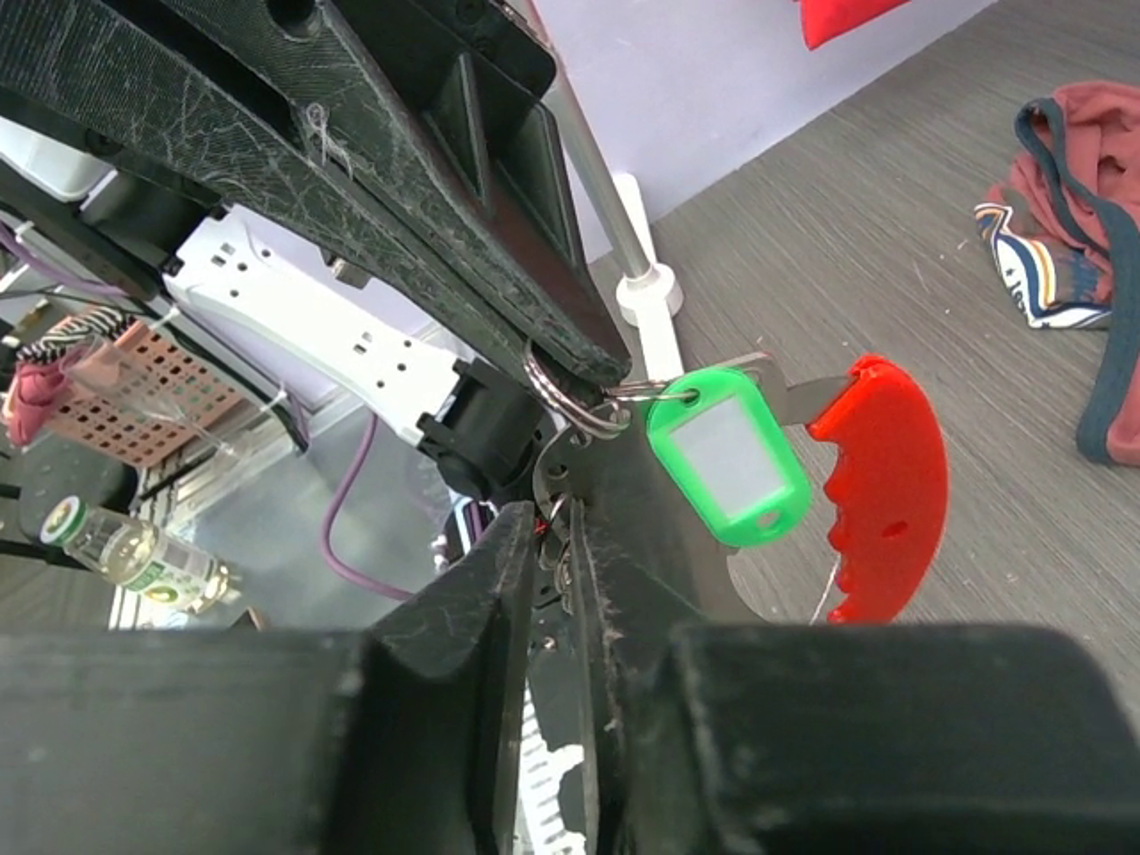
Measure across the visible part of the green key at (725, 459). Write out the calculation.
True size ~ 2.3 cm
Edges: (679, 487), (779, 428)
Apparent size = sqrt((779 - 679)**2 + (487 - 428)**2) = 116 px
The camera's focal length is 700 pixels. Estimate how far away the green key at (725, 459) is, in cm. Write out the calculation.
Depth = focal length * true size / apparent size = 700 * 2.3 / 116 = 13.9 cm
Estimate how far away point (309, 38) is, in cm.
11.3
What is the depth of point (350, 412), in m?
0.801
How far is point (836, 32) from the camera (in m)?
0.533
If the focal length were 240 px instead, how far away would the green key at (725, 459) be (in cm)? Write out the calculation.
Depth = focal length * true size / apparent size = 240 * 2.3 / 116 = 4.8 cm
